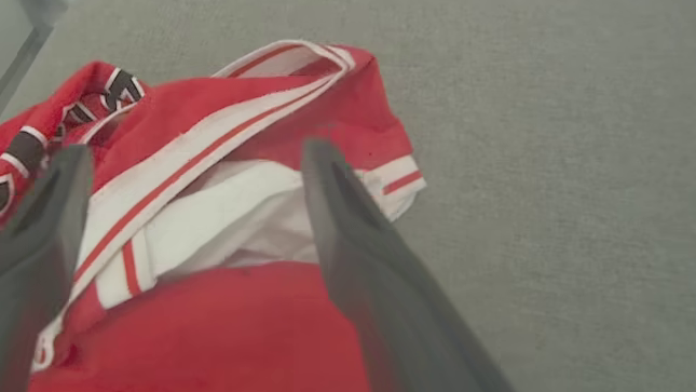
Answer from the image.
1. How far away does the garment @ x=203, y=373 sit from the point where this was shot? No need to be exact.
The depth is 20 cm.
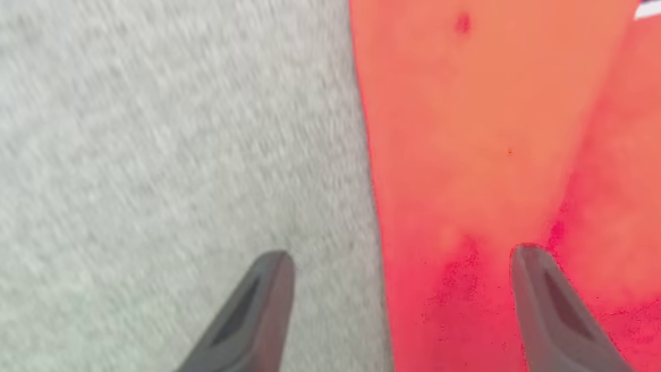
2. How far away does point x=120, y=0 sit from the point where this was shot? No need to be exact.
The depth is 13 cm.
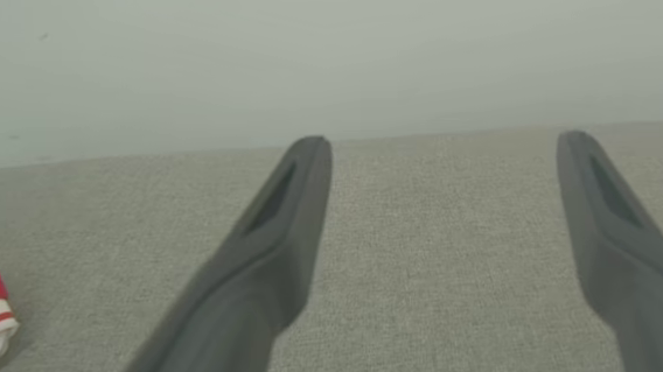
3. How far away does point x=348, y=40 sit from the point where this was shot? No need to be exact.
The depth is 61 cm.
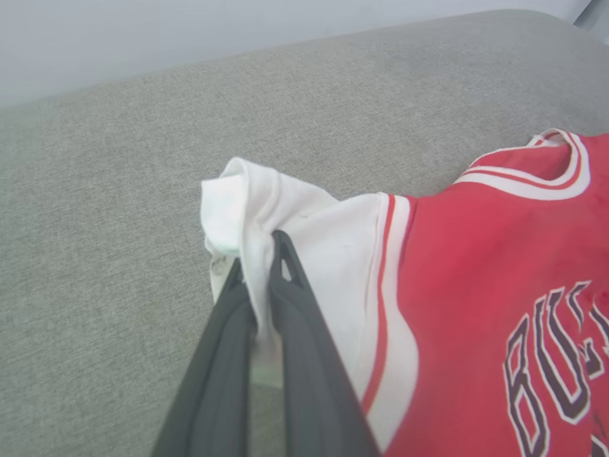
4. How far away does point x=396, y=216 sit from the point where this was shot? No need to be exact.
The depth is 17 cm.
